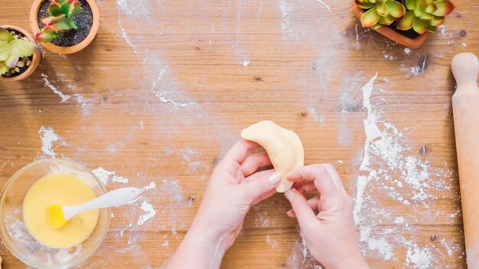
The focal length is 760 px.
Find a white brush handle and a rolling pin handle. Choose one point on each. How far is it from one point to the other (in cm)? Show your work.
White brush handle: pixel (104, 201), depth ≈ 117.4 cm
Rolling pin handle: pixel (465, 69), depth ≈ 125.3 cm
Gap across the image ≈ 61.6 cm
Depth gap = 125.3 − 117.4 = 7.9 cm
Straight-line distance = √(gap across the image² + depth gap²) = √(61.6² + 7.9²) = 62.1 cm
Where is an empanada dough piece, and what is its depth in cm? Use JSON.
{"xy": [278, 148], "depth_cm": 121.2}
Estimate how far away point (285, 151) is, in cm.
121.4
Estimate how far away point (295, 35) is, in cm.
128.7
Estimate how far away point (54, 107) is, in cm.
127.9
